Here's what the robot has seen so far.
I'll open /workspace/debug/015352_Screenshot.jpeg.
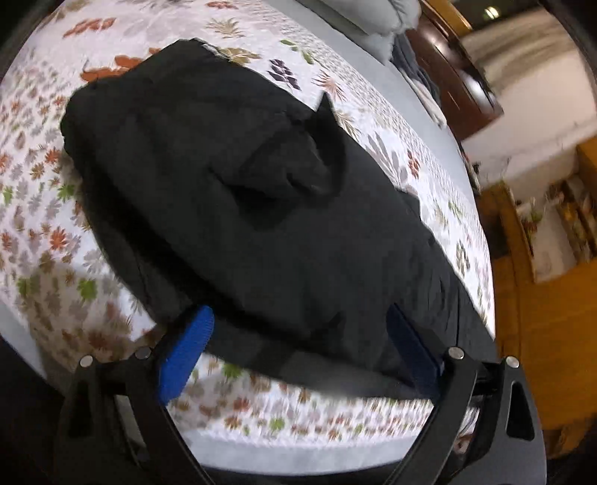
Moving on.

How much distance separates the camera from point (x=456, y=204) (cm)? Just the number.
61.4
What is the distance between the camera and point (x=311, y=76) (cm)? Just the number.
32.9
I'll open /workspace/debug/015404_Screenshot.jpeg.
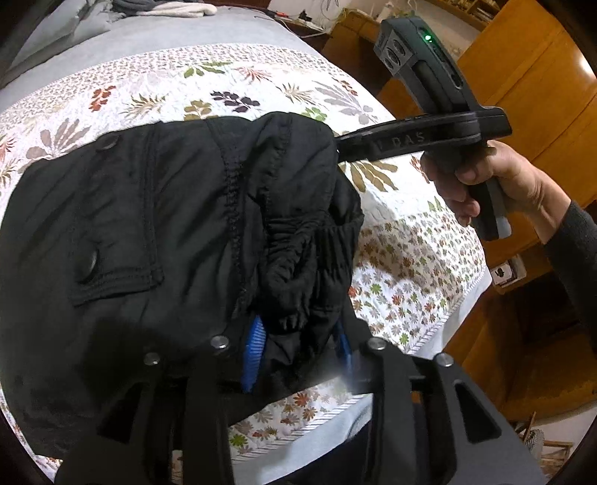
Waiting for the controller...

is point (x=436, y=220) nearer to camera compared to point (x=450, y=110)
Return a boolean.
False
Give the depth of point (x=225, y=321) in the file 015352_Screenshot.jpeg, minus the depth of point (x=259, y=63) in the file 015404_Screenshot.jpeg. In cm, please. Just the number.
-27.2
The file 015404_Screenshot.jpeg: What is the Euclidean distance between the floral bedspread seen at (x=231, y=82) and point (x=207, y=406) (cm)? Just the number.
44.1
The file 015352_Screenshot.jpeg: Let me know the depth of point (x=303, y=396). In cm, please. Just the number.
14.3
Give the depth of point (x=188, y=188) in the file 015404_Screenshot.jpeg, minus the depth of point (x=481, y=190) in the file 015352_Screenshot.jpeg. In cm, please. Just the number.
-168.5
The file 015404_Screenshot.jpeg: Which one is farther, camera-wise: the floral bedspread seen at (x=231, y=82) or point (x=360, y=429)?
floral bedspread seen at (x=231, y=82)
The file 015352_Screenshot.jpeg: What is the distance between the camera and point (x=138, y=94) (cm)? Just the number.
8.8
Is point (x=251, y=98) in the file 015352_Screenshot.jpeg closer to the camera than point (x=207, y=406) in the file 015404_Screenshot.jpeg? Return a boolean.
False
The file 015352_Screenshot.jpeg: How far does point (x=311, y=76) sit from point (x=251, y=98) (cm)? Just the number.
28.4
